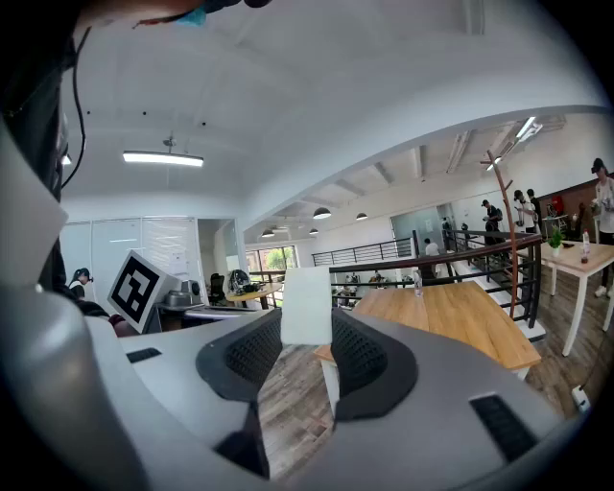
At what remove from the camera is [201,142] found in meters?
2.00

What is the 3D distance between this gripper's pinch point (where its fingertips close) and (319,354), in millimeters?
692

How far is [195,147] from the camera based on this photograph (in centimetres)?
202.1

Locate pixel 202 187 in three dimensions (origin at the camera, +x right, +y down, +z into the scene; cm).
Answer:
(-227.9, -115.1, 260.2)

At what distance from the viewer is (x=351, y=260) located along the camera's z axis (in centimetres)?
669.8

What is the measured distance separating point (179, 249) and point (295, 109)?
324.7cm

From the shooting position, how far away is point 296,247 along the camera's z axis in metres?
7.30

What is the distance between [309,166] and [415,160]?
4.09m

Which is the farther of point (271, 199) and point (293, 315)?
point (271, 199)

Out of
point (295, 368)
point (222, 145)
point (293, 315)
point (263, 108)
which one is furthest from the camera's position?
point (222, 145)

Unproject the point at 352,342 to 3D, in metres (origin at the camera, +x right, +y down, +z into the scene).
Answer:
(0.026, 0.062, 0.075)

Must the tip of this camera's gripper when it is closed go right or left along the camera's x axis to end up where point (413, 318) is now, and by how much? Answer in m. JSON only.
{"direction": "right", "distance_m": 0.614}

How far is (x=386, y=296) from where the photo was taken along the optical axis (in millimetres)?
1088

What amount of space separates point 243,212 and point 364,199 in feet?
17.48

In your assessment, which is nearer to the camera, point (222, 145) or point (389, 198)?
point (222, 145)

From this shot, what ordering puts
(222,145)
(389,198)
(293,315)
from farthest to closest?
1. (389,198)
2. (222,145)
3. (293,315)

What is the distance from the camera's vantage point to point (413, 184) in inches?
196.36

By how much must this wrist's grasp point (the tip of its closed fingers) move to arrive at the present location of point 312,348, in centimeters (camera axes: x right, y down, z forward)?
(4.7, 127.7, 144.1)

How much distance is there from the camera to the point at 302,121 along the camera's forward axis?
6.233ft

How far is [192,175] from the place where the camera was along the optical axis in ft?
7.94

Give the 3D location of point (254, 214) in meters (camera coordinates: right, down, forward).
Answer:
(-1.133, -0.558, 2.888)

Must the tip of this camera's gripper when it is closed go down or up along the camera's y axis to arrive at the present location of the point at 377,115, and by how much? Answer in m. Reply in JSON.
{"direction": "up", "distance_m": 1.417}

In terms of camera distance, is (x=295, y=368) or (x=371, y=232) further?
(x=371, y=232)

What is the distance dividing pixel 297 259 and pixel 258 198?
15.852 feet

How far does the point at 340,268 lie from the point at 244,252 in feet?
7.69

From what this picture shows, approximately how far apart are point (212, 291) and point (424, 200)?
801.0 centimetres

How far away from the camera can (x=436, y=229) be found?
15.650ft
